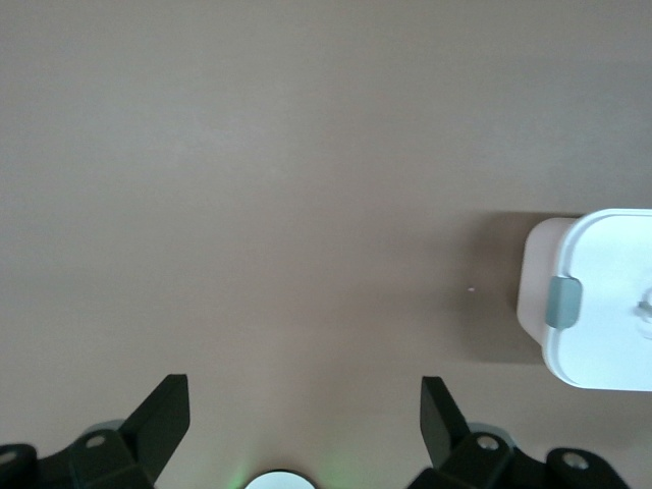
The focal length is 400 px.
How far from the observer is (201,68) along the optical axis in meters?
0.58

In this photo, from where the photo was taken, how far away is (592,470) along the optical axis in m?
0.09

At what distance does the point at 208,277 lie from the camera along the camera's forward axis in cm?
63.6

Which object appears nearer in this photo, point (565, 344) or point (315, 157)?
point (565, 344)

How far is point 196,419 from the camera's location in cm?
67.7

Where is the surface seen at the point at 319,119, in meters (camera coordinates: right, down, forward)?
(-0.015, -0.196, 0.599)

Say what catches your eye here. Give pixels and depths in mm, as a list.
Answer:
- grey side clip (563, 303): 484 mm

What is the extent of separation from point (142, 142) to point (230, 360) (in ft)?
1.23

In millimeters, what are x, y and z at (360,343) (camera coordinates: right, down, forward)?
(52, 158, 659)

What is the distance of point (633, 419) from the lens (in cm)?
69.0

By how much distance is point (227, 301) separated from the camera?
25.31 inches

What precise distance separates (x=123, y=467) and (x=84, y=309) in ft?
2.15

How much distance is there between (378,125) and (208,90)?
261 millimetres

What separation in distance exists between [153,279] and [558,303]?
588mm

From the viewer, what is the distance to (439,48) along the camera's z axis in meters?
0.58

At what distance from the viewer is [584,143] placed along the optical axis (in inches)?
24.07

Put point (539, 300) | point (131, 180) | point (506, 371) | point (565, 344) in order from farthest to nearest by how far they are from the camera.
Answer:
1. point (506, 371)
2. point (131, 180)
3. point (539, 300)
4. point (565, 344)

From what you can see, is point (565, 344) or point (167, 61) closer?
point (565, 344)
